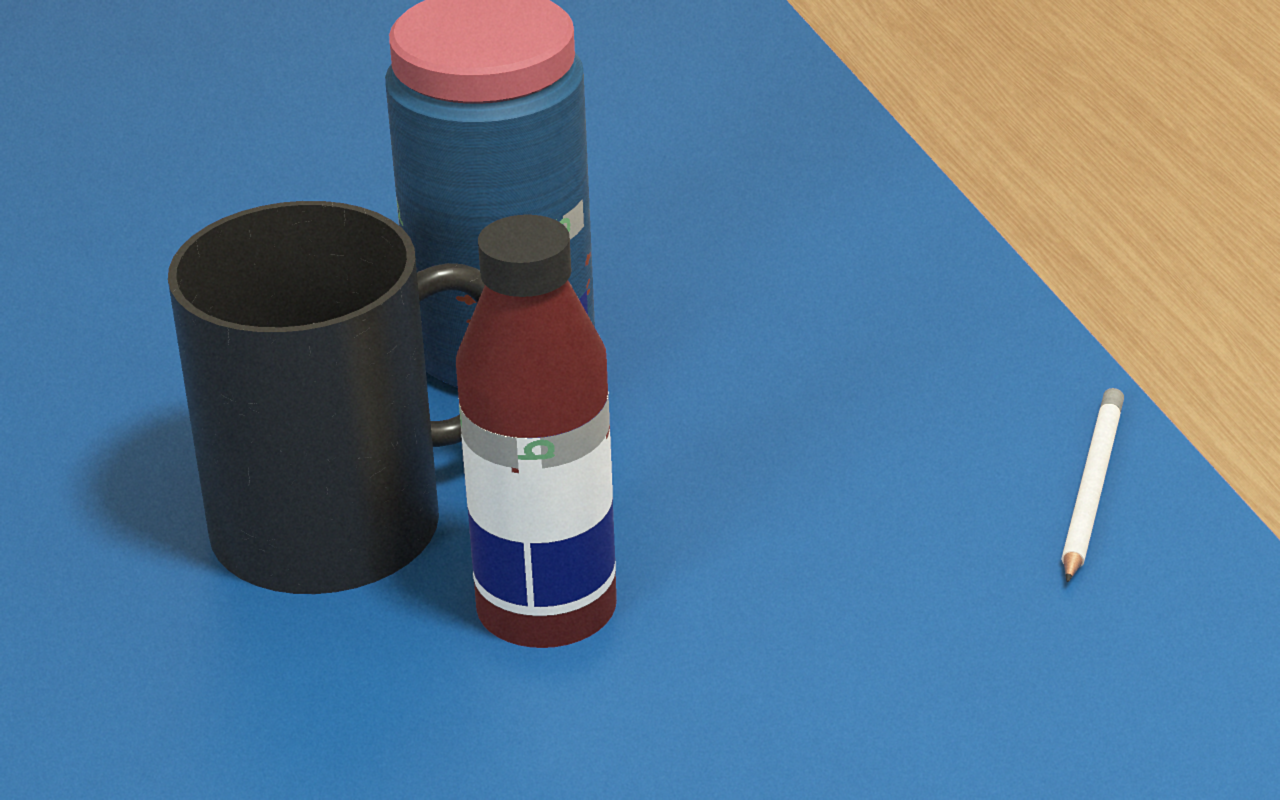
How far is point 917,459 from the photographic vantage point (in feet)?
3.191

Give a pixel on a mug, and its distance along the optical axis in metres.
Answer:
[311, 396], 0.866 metres

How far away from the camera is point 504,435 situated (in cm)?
83.6

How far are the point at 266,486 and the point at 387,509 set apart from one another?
4.6cm

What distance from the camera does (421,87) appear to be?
940mm

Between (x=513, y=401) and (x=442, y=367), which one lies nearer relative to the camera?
(x=513, y=401)

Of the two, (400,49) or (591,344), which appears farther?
(400,49)

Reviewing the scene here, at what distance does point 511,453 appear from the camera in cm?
84.0

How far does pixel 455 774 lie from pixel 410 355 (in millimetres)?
151

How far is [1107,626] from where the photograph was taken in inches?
35.01

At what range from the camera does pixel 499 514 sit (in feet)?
2.813

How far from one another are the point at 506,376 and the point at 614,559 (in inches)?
3.95

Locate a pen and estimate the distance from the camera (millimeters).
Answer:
(1092, 482), 944 millimeters

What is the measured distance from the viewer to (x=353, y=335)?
859 millimetres

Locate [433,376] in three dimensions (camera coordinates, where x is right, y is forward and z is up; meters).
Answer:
(-0.084, 1.017, 0.009)

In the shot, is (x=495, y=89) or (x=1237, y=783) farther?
(x=495, y=89)

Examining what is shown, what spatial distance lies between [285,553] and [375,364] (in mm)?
84

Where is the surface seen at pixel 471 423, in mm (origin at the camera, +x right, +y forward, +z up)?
(-57, 844, -8)

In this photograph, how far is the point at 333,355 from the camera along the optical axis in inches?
33.83
